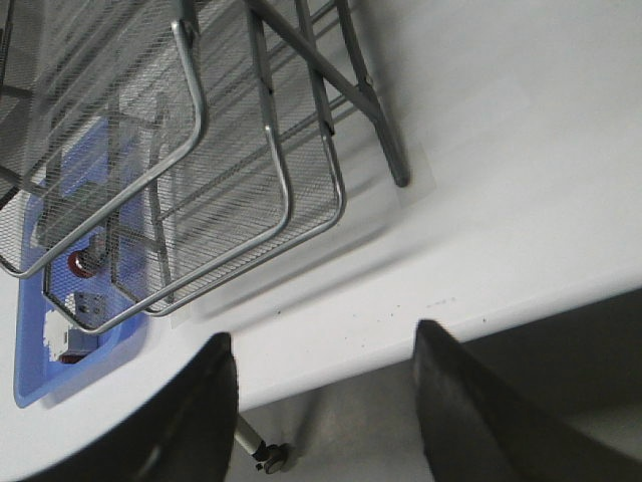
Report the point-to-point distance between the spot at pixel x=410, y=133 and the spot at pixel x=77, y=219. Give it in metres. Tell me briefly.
Looks like 0.245 metres.
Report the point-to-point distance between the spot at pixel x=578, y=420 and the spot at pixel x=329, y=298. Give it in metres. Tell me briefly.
Looks like 0.776 metres.
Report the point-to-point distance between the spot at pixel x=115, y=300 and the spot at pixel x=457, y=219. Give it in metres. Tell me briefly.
Looks like 0.313 metres.
